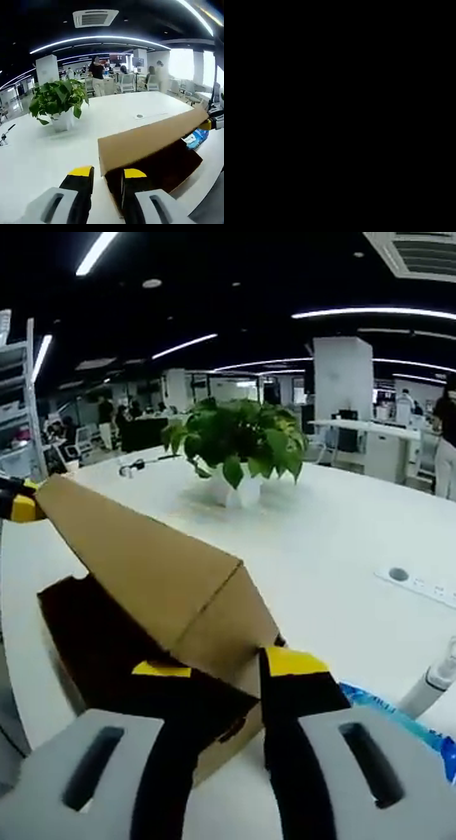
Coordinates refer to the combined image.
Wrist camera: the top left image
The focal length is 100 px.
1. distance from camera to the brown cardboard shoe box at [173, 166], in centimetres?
27 centimetres
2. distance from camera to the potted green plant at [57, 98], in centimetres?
41 centimetres
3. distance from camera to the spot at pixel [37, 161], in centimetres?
31 centimetres
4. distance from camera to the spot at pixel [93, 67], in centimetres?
250 centimetres
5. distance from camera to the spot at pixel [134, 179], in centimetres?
7 centimetres
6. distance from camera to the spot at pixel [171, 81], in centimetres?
397 centimetres
